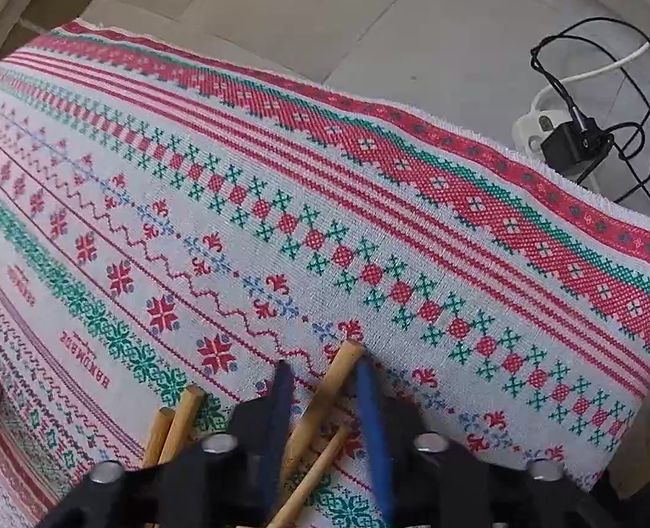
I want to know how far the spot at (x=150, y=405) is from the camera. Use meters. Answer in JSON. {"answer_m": 0.142}
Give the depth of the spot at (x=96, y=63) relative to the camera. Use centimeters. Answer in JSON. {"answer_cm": 16.5}
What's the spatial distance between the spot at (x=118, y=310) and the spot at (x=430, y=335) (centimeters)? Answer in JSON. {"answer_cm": 12.9}
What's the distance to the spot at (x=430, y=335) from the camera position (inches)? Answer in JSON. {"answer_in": 4.6}
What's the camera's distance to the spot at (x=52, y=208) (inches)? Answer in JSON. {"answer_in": 6.3}
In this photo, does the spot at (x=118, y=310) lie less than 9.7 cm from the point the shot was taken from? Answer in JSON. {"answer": false}
